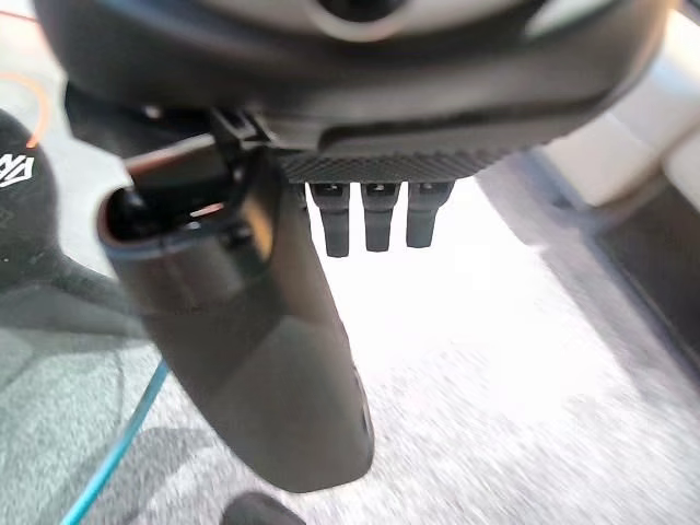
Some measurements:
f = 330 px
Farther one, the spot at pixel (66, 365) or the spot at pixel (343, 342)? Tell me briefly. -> The spot at pixel (66, 365) is more distant.
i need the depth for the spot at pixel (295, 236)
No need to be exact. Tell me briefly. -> 64 millimeters, roughly.
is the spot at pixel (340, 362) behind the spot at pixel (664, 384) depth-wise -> no
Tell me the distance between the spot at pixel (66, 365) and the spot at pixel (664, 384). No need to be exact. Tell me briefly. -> ~976 millimeters
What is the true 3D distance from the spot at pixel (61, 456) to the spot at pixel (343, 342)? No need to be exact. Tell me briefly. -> That's roughly 560 millimeters.
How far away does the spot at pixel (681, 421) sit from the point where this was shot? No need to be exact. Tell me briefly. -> About 540 millimeters.
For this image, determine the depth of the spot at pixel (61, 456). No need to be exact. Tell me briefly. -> About 428 millimeters from the camera.
